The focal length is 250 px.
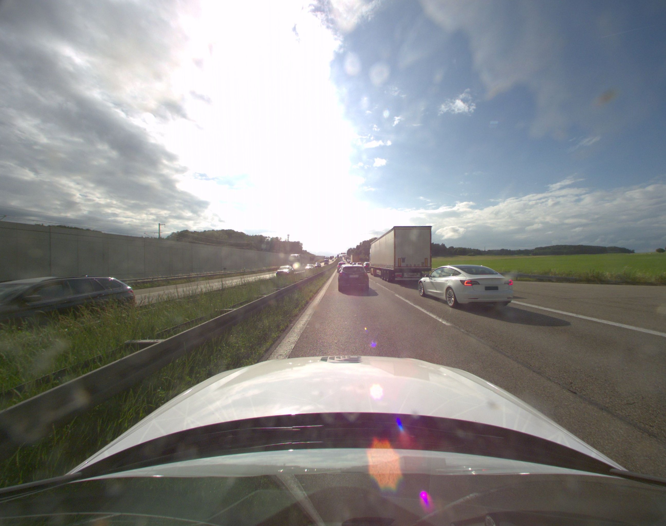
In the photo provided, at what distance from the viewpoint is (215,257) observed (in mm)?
49032

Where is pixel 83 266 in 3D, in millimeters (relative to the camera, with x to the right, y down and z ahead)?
(-24496, 453, 23968)

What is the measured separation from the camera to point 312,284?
13.6 m

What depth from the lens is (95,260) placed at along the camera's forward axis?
2519 cm

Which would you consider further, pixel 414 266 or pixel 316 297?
pixel 414 266

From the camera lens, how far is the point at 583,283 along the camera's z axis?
654 inches

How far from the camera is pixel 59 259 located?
2195 centimetres

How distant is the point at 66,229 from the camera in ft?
74.0

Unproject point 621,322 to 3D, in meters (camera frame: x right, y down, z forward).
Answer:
(6.83, 1.45, 5.99)

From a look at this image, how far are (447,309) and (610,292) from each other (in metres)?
9.71

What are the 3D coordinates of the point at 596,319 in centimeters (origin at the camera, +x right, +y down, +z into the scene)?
(662, 146, 637)

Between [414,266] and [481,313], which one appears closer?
[481,313]

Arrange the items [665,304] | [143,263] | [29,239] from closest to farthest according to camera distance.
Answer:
[665,304] < [29,239] < [143,263]

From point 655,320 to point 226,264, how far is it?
5722 cm

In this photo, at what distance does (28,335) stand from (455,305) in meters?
9.28

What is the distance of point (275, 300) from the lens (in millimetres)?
7253

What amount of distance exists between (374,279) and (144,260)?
95.1 feet

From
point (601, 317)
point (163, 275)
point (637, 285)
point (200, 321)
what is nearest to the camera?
point (200, 321)

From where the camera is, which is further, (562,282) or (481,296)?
(562,282)

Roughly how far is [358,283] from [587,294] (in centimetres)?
1021

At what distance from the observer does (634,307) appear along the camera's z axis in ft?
26.0

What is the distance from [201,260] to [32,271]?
24.1 m

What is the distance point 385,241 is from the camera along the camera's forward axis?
67.6 ft
